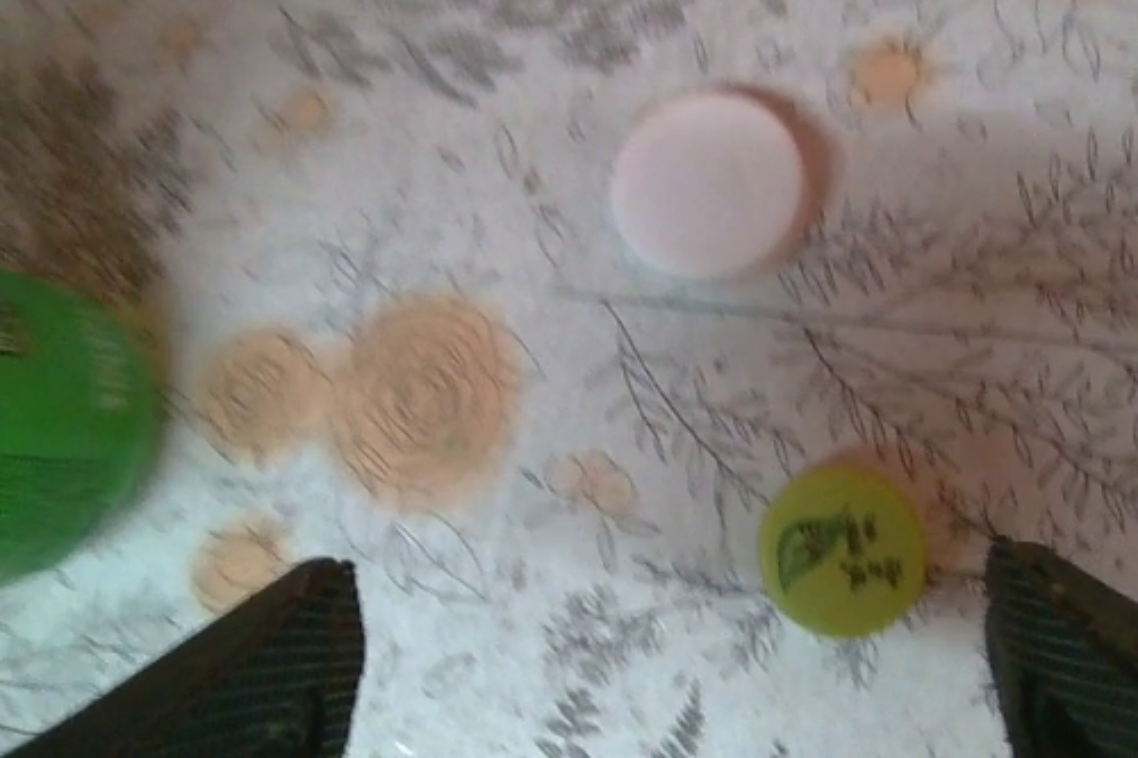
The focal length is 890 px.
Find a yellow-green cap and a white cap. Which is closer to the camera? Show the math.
Yellow-green cap: at (840, 540), depth ≈ 15.5 cm
White cap: at (708, 180), depth ≈ 17.5 cm
Comparison: 15.5 < 17.5
Answer: yellow-green cap
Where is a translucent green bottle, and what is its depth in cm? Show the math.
Pixel: (42, 415)
Opposite edges: (40, 283), (40, 567)
Size in the image = 567 - 283 = 284 px
Actual size ≈ 5.9 cm
Depth = focal length · actual size / size in the image = 890 · 5.9 / 284 = 18.5 cm
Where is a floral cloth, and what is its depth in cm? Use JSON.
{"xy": [340, 71], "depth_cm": 21.4}
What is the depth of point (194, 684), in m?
0.065
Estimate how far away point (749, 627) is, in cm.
16.6
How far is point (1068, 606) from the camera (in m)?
0.075
